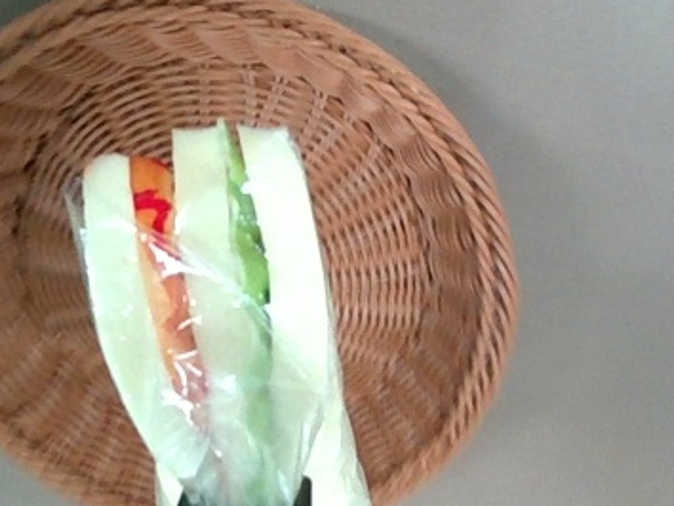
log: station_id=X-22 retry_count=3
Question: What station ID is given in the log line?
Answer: The station ID is X-22.

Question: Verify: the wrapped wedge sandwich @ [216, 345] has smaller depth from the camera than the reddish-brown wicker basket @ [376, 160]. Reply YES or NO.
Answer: YES

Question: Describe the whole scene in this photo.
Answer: A sandwich in clear plastic wrap, with white bread and orange, red and green layers of filling, is over a round brown wicker basket. The basket sits on a plain grey surface. Dark tips, probably the gripper's, show at the bottom edge.

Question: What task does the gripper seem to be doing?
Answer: Moving a wrapped sandwich into or out of a basket

